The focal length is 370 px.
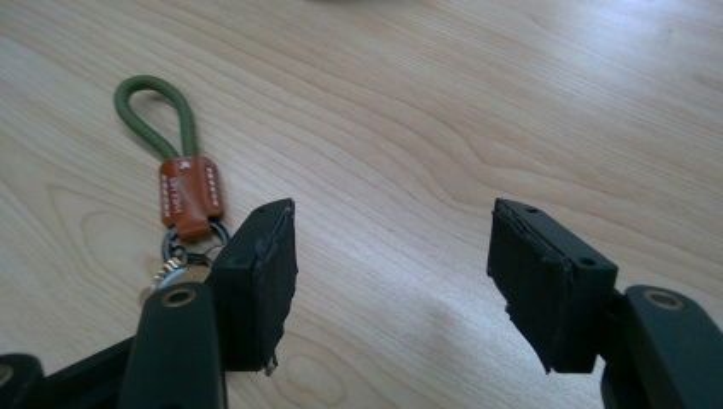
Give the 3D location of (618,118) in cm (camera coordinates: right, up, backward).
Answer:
(13.0, 4.4, -18.5)

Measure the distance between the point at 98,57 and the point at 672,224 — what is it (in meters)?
0.32

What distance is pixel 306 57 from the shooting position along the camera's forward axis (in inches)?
8.37

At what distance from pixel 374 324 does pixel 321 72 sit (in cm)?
13.9

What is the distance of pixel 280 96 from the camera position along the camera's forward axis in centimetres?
20.0

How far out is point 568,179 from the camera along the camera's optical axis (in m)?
0.17

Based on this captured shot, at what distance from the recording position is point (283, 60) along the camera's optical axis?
21.2cm

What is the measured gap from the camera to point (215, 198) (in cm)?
16.4

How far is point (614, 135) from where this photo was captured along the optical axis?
7.10 inches

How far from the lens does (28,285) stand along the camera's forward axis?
15.8cm

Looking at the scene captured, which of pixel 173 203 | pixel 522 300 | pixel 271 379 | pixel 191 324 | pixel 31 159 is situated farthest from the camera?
pixel 31 159

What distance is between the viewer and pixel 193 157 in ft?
0.56

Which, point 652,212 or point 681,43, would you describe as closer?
point 652,212

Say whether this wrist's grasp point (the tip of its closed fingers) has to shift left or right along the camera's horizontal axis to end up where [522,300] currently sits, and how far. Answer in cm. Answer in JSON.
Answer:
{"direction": "right", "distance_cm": 2.8}

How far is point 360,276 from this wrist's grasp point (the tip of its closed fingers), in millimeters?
48

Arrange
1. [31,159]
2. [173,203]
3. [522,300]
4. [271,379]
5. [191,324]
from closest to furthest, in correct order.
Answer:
[191,324] < [522,300] < [271,379] < [173,203] < [31,159]

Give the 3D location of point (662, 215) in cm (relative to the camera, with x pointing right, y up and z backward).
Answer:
(13.3, -0.4, -16.2)

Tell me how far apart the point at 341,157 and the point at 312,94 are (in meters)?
0.04

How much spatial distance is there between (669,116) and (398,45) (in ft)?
0.47

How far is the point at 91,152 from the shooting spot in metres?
0.19

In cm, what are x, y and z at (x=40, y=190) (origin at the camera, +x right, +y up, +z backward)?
(-15.7, 0.8, -18.0)

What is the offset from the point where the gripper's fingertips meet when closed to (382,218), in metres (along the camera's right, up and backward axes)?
(0.001, 0.002, -0.053)

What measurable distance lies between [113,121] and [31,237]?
6.9 cm

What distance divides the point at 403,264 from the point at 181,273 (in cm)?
8.8

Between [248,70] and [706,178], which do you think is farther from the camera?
[248,70]

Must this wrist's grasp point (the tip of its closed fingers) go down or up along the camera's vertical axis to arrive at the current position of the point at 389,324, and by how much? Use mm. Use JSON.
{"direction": "down", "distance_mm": 39}
